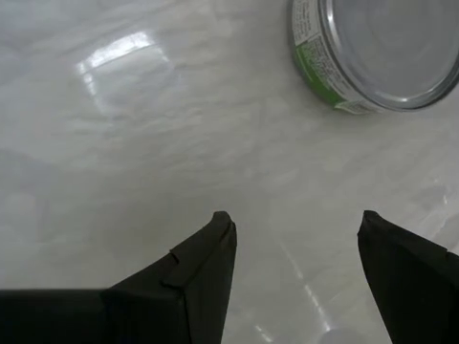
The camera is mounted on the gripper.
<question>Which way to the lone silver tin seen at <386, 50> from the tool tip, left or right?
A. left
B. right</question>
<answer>B</answer>
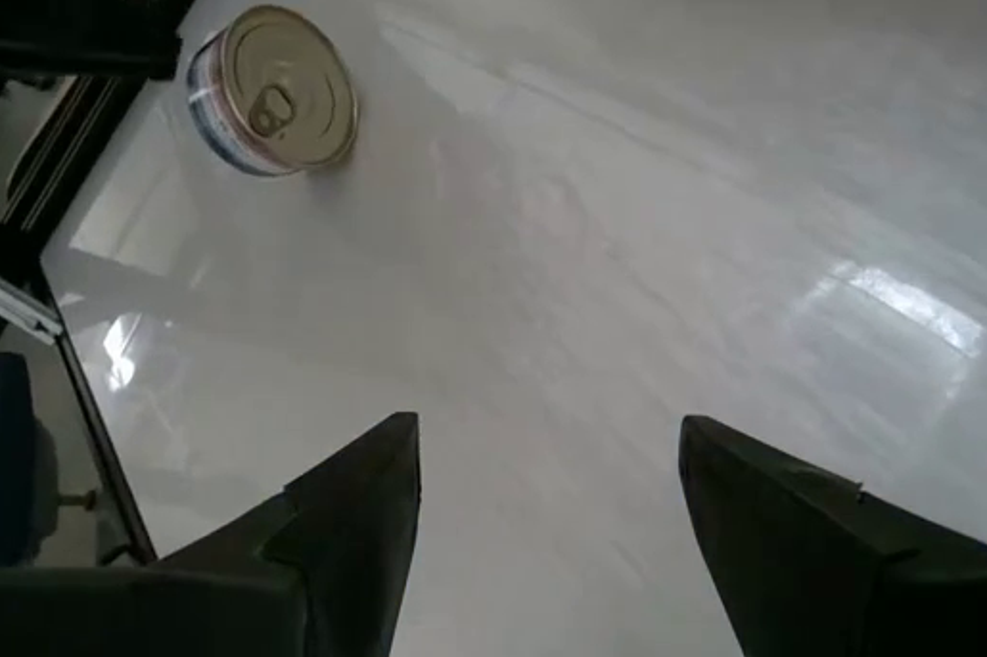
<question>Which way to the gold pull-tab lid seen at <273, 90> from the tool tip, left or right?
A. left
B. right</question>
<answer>A</answer>
